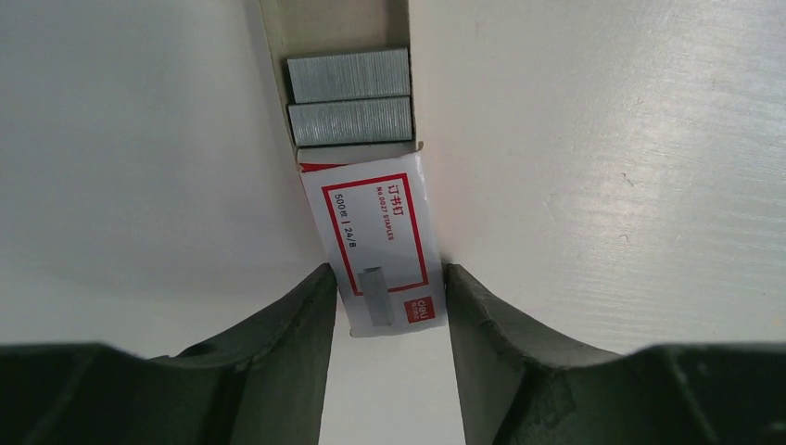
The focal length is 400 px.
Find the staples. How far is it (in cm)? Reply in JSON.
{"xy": [350, 121], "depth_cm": 11.6}
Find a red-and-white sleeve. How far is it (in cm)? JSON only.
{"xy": [380, 233], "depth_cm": 12.8}
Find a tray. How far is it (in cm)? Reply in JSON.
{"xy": [335, 22], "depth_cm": 10.9}
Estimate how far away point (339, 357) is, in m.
0.177
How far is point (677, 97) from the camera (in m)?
0.117
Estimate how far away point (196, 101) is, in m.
0.123
